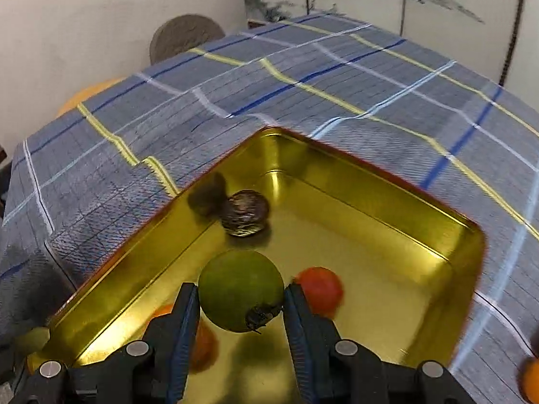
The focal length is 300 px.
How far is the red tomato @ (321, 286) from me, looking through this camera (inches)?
around 6.1 inches

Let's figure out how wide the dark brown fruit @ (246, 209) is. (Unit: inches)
around 1.3 inches

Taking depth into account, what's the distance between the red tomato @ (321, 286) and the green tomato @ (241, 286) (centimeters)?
around 6.4 centimeters

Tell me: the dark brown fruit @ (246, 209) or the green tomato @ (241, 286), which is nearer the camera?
the green tomato

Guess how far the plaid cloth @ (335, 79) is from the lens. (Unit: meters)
around 0.345 meters

